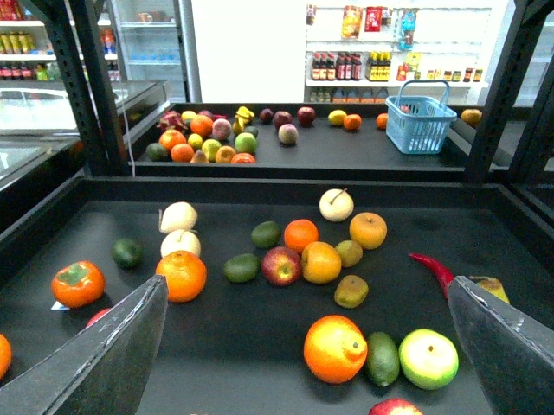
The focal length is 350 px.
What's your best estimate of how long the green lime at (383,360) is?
Roughly 8.1 centimetres
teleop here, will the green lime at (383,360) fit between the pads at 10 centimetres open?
Yes
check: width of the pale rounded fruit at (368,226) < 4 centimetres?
No
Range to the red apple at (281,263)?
Roughly 69.7 centimetres
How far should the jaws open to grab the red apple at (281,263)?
Roughly 8.0 centimetres
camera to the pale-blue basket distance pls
Roughly 132.7 centimetres
